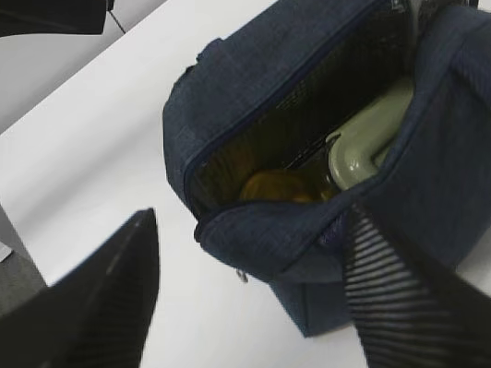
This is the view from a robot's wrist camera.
the bag seen at <448, 153> forward offset from the jaw tips along the tool axis	9.7 cm
